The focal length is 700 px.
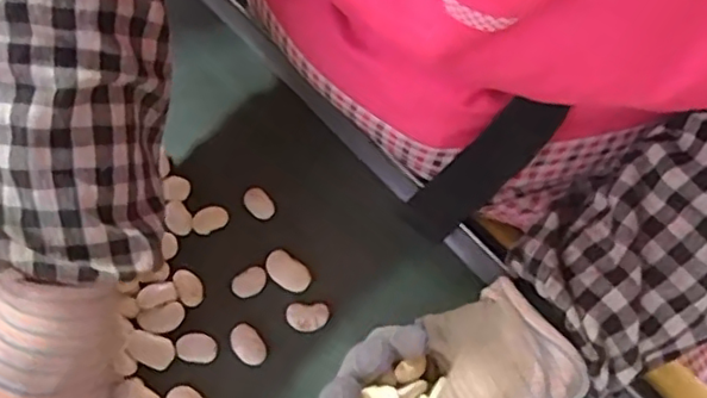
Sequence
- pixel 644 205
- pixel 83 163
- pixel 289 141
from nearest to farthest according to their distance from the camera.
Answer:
pixel 83 163 → pixel 644 205 → pixel 289 141

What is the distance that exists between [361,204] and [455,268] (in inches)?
2.94

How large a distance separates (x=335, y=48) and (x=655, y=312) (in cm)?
21.5

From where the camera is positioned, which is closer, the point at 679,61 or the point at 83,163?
the point at 679,61

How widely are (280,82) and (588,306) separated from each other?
0.256 meters

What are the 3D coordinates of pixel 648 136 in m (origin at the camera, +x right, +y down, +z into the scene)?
(0.160, -0.034, 0.383)

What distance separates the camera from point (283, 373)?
42.3cm

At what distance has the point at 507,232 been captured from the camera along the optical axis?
43.6cm

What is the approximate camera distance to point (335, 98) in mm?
412

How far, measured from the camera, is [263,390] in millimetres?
418

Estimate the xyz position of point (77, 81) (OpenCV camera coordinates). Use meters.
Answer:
(-0.123, -0.053, 0.315)

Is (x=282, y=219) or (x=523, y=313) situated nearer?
(x=523, y=313)

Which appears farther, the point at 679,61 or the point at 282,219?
the point at 282,219

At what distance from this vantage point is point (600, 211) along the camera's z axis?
1.245 ft

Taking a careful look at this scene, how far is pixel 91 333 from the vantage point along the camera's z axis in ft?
1.125

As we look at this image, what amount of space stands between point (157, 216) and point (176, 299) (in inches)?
3.29

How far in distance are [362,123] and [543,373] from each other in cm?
17.1

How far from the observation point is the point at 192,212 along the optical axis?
453mm

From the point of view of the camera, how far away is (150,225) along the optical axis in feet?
1.170

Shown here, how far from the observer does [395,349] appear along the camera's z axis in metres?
0.374

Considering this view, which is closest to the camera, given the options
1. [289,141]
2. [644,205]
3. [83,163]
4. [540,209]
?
[83,163]

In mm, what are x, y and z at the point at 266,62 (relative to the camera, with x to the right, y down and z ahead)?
(-61, -96, 494)

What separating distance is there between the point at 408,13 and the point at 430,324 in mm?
207
